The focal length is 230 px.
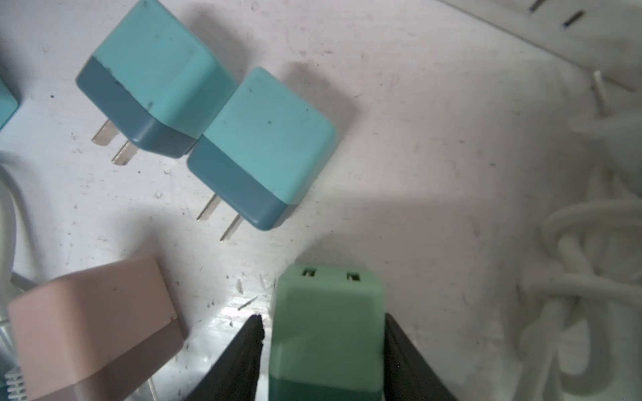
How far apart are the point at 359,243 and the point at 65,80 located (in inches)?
6.77

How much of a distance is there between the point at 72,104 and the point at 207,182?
104 millimetres

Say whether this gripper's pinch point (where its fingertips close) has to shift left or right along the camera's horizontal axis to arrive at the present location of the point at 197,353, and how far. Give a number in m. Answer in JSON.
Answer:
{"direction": "left", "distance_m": 0.059}

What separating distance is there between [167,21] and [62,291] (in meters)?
0.096

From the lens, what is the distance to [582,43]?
90 mm

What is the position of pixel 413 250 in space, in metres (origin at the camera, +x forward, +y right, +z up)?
(0.101, 0.042, -0.022)

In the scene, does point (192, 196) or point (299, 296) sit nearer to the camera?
point (299, 296)

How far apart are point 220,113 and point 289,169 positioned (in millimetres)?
32

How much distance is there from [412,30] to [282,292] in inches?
4.66

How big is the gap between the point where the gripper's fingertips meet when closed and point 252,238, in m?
0.047

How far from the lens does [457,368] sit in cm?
9.8

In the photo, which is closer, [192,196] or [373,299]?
[373,299]

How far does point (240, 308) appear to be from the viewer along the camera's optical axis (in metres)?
0.108

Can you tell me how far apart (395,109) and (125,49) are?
111 millimetres

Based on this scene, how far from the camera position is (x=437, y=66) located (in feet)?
0.328

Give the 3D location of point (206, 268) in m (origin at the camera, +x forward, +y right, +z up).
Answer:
(0.110, -0.056, -0.033)

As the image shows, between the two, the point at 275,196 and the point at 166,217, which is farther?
the point at 166,217

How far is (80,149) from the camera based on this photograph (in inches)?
4.63

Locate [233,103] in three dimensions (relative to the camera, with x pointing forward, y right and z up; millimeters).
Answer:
(82, -32, 32)

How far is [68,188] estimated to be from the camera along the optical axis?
118mm

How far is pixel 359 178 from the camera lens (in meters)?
0.103

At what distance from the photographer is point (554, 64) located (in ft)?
0.313

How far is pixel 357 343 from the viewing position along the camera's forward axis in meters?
0.079

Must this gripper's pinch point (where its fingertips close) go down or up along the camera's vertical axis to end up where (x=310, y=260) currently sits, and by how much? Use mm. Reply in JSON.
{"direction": "up", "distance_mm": 23}

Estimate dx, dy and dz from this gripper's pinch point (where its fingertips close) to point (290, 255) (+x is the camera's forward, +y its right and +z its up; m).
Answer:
(0.012, -0.013, 0.025)
